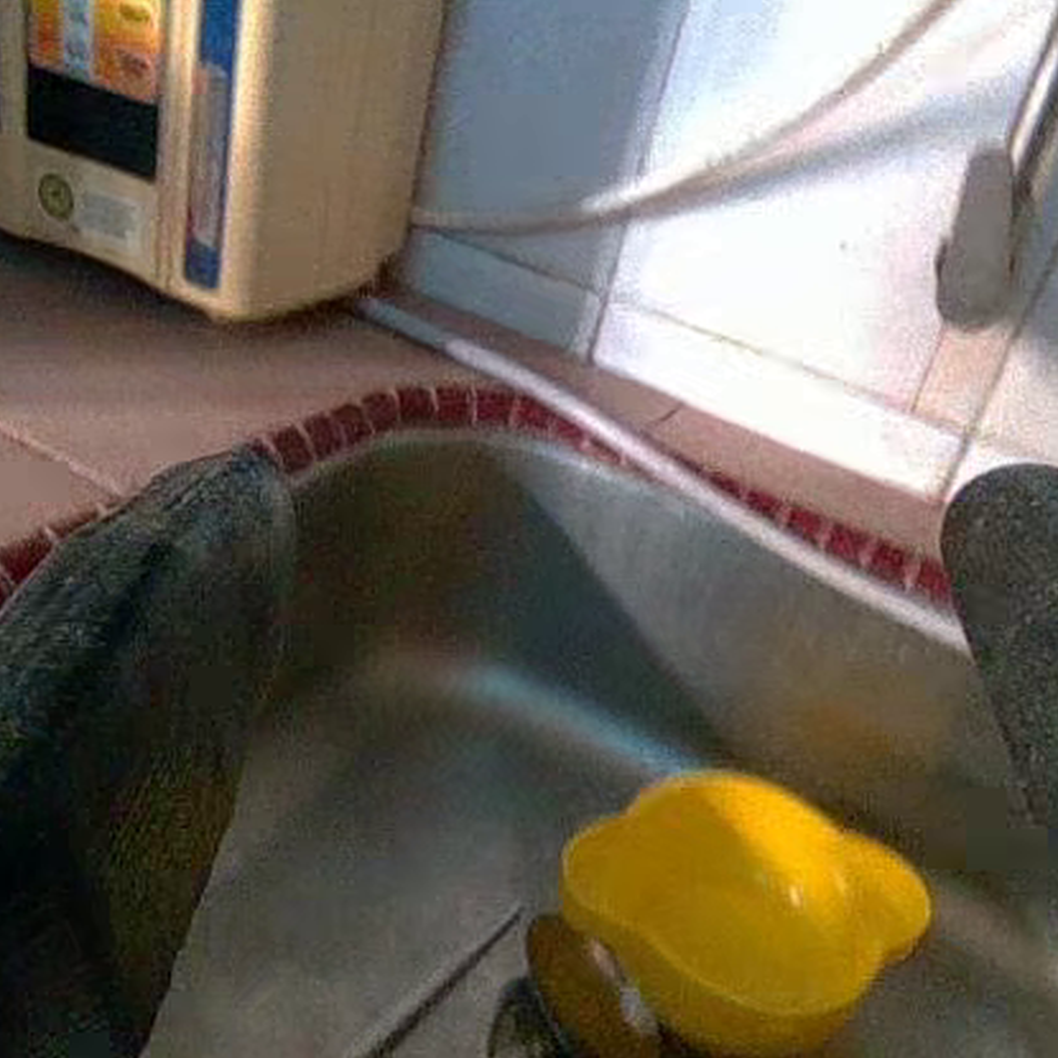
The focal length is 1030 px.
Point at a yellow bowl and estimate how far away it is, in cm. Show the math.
Position in the image: (748, 913)
Edge pixels: (637, 796), (850, 1008)
Apparent size = sqrt((850 - 637)^2 + (1008 - 796)^2) = 301 px
Actual size: about 10.8 cm
Depth = focal length * actual size / apparent size = 1030 * 10.8 / 301 = 37.0 cm
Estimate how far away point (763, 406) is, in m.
0.515
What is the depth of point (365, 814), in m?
0.438
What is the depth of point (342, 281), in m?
0.482
